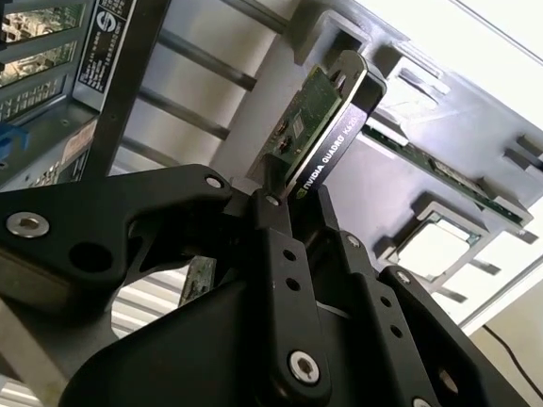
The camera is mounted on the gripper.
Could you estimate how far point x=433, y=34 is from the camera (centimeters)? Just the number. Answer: 21.6
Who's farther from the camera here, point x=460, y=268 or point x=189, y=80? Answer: point x=460, y=268
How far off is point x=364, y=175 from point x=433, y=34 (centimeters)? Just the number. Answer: 9.7
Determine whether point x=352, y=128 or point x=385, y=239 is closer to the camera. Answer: point x=352, y=128
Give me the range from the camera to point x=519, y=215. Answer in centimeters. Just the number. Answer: 24.6
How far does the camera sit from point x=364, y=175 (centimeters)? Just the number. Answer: 26.1
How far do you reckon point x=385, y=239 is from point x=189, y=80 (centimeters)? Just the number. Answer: 18.4
